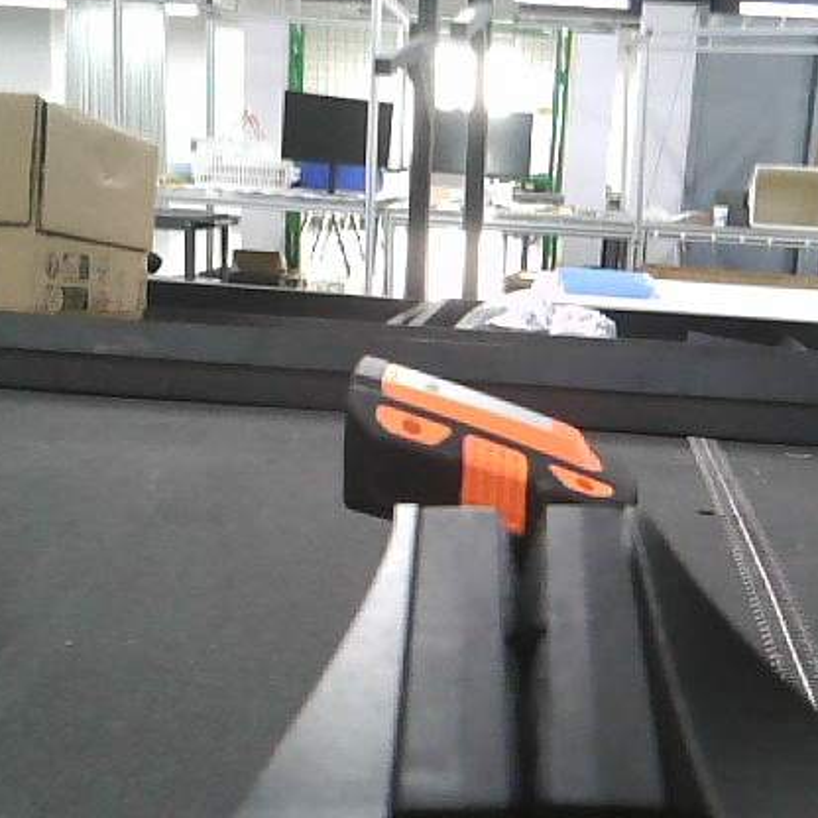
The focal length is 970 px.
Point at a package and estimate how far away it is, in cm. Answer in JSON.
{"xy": [20, 197], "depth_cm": 96.8}
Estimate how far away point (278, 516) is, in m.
0.67
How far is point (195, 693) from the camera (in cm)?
45.0
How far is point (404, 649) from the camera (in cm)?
9.1
